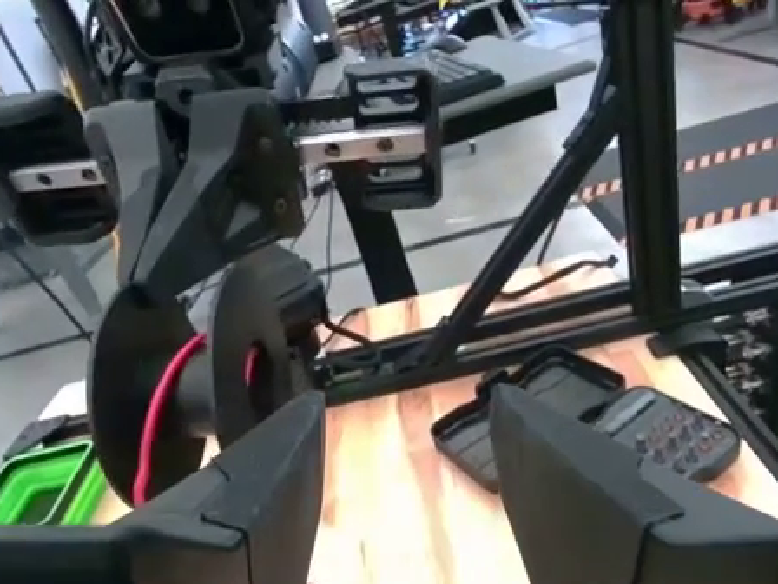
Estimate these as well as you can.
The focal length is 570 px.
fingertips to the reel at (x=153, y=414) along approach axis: 3.0 cm
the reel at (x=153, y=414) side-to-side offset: Left 6.4 cm
